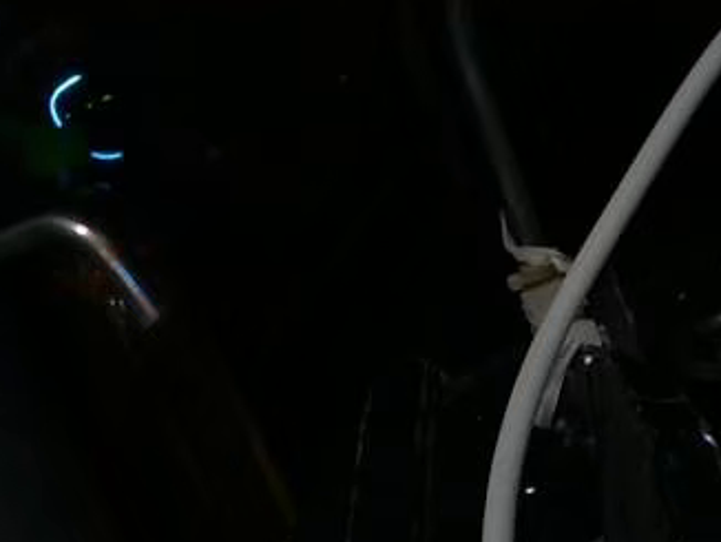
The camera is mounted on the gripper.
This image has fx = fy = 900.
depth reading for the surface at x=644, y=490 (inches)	3.1
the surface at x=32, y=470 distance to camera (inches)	14.0
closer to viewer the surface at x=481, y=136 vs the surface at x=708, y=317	surface at x=481, y=136
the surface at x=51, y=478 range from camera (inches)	14.3
